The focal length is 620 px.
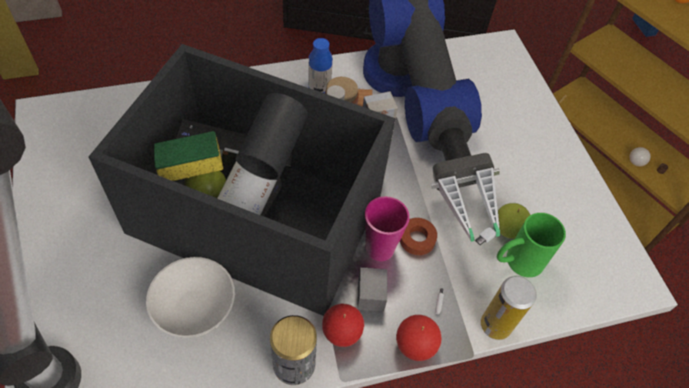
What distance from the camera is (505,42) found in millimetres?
1402

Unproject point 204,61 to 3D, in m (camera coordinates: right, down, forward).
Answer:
(-0.232, -0.219, 1.018)

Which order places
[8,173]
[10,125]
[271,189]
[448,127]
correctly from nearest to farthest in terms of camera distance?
[10,125]
[8,173]
[271,189]
[448,127]

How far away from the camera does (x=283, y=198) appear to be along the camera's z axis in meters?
1.128

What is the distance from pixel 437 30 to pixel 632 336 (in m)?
1.369

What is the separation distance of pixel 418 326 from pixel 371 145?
300mm

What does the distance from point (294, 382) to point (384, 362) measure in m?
0.145

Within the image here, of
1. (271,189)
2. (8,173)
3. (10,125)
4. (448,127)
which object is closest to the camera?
(10,125)

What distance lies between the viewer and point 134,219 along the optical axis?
1.003 m

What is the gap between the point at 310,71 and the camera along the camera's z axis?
4.028ft

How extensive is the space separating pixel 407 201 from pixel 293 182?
8.49 inches

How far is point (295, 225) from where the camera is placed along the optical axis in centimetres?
109.7

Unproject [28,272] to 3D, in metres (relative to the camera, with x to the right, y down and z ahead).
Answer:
(-0.523, 0.130, 1.020)

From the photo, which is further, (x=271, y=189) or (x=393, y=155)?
(x=393, y=155)

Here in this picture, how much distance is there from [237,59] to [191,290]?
68.66 inches

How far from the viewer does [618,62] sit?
1.976 meters

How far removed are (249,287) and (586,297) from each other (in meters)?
0.573

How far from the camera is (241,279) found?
1.023 m

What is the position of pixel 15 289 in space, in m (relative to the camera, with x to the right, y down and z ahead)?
(-0.367, 0.106, 0.688)

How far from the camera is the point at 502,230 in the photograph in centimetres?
108.3

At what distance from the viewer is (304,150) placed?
1105mm

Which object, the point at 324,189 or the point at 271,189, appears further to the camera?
the point at 324,189
